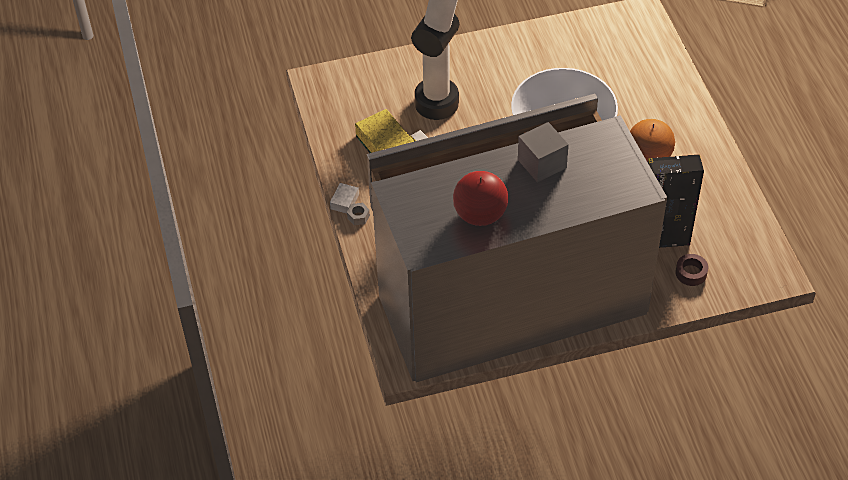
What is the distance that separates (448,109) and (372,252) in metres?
0.317

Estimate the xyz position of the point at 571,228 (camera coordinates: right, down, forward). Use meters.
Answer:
(0.207, -0.016, 2.174)

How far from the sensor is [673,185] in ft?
7.791

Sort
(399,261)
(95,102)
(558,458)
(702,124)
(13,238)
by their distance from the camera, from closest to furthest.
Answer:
(399,261) < (702,124) < (558,458) < (13,238) < (95,102)

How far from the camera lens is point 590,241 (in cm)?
221.4

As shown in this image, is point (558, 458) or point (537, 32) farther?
point (558, 458)

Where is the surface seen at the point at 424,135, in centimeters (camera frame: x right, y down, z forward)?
(0.1, -17.7, 262.3)

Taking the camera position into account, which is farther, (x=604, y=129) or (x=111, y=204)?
(x=111, y=204)

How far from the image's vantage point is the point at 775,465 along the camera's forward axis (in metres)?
3.206

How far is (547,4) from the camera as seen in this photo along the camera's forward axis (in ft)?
13.334

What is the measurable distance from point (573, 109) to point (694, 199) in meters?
0.246

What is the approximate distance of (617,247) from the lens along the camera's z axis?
2.248 metres

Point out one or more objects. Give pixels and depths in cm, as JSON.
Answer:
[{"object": "block", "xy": [344, 197], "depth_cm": 255.1}]

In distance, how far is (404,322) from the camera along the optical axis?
227.3cm

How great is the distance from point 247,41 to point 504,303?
1927 mm

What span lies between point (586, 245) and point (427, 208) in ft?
0.770

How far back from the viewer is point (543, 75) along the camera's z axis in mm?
2648

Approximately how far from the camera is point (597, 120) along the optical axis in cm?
233.9
